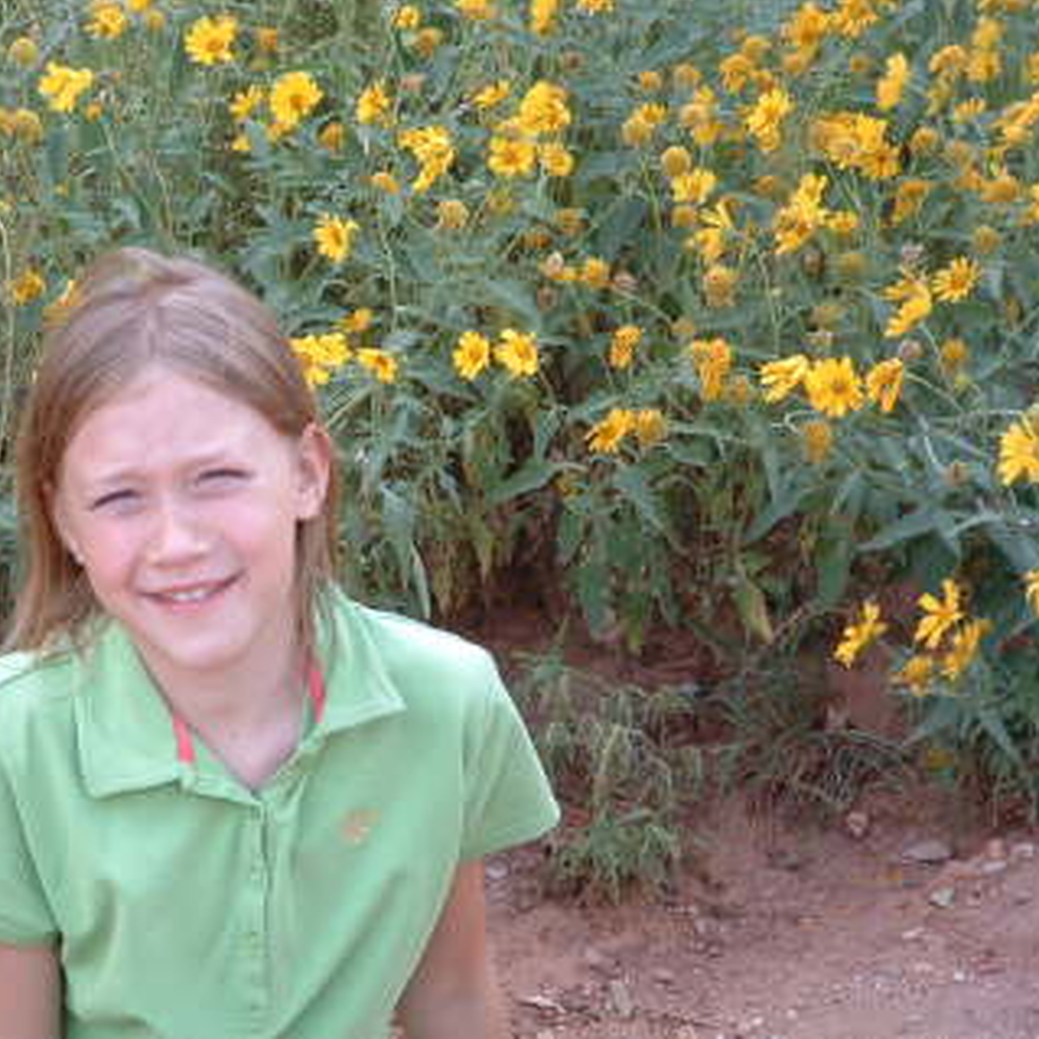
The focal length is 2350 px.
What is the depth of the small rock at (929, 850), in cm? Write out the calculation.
Opposite edges: (901, 852), (952, 852)
Actual span ≈ 6.9 cm
Span in the image = 952 − 901 = 51 px
Distance from the camera = focal length × actual span ÷ span in the image = 2350 × 6.9 ÷ 51 = 317.9 cm
